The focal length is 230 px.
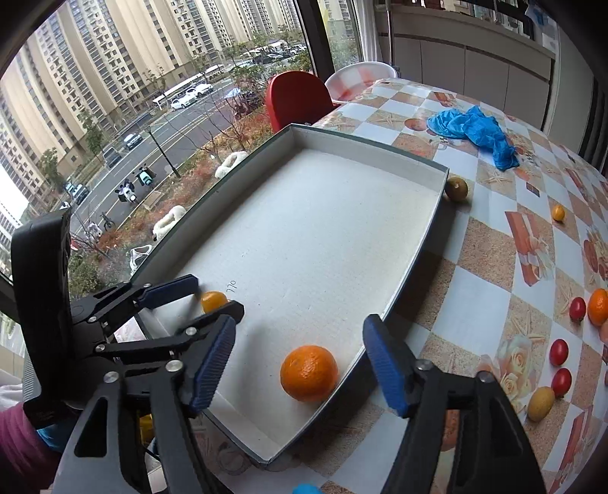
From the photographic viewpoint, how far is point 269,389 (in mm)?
149

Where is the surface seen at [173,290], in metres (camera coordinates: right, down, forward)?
(-0.110, 0.027, 0.184)

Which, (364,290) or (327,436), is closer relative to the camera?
(327,436)

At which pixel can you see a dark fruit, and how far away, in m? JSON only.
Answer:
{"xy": [456, 188], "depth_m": 0.189}

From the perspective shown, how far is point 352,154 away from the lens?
25.5 centimetres

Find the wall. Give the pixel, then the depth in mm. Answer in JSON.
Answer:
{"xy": [414, 262], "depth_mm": 148}

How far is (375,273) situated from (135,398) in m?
0.177

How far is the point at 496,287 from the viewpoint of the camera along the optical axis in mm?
147

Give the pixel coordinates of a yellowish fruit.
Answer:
(540,404)

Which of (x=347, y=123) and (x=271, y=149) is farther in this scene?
(x=347, y=123)

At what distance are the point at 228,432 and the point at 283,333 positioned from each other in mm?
85

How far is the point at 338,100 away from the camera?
101.3 centimetres

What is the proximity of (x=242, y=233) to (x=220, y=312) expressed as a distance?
10.8 cm

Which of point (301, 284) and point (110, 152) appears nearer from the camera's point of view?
point (301, 284)

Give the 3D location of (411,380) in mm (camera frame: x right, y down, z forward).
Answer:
(41, 43, 69)

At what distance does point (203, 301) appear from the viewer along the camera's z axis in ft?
0.569

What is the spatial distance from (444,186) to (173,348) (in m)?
0.251

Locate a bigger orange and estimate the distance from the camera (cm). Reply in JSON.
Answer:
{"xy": [309, 372], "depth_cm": 12.4}

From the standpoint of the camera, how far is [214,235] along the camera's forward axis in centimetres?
24.0

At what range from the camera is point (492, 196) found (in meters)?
0.195

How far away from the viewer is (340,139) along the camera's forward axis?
0.249 meters
